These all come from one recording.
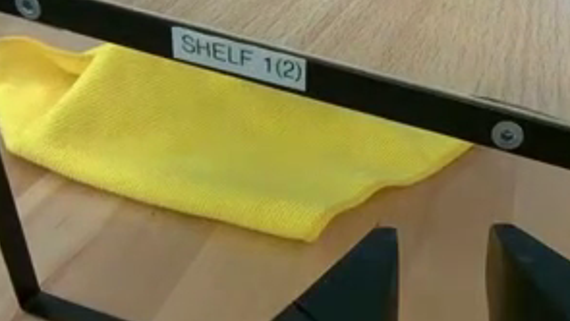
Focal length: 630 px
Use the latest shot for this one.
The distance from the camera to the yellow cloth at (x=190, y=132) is 0.33 m.
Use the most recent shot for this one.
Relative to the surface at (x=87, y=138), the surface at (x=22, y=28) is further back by 0.11 m.
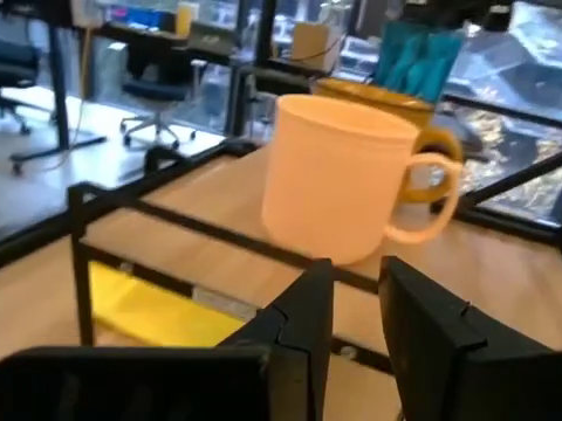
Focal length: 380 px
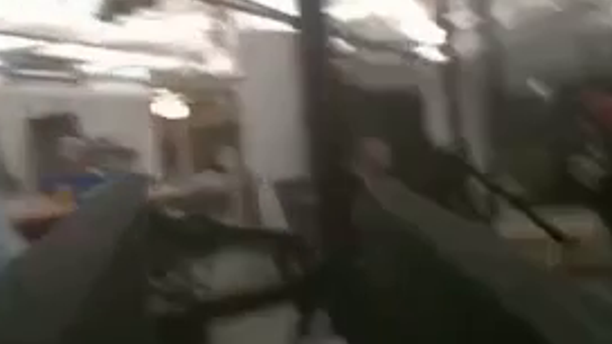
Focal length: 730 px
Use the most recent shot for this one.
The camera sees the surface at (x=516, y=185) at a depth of 2.39 m.
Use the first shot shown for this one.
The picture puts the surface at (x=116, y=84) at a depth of 0.33 m.
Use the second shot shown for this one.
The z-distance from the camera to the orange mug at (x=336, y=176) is 0.20 m.
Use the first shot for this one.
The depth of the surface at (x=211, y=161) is 0.32 m.
